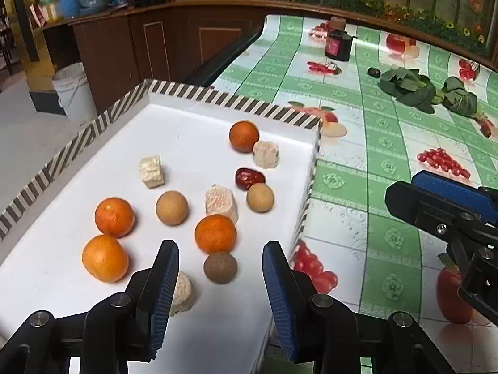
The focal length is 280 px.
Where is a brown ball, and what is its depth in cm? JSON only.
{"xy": [219, 268], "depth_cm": 18.1}
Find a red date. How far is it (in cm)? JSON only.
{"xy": [248, 178], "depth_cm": 24.2}
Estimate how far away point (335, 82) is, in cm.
42.8
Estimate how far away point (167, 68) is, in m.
1.488
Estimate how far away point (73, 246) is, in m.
0.204
